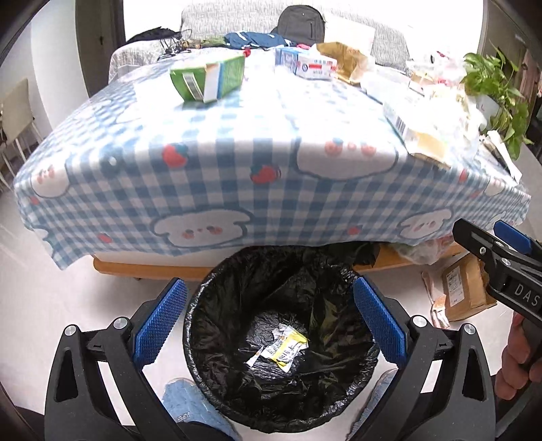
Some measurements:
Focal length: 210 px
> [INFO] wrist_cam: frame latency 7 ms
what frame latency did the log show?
7 ms
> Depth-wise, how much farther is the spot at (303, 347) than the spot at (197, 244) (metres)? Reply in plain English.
0.163 m more distance.
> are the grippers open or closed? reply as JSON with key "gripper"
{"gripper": "open"}
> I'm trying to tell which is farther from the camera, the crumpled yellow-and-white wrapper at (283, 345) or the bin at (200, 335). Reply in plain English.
It's the crumpled yellow-and-white wrapper.
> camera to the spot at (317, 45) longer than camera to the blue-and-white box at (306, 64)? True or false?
true
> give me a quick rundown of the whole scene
A table with a blue-and-white checked cloth has a green carton, a few boxes and some plastic packaging on it. Below its edge is a bin lined with a black bag, with a crumpled wrapper inside. Two black gripper arms with blue tips reach in from the bottom left and the right.
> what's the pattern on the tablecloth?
It's a blue-and-white check with pale animal shapes and red hearts.
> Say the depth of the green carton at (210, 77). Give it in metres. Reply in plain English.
The camera is 0.163 m from the green carton at (210, 77).
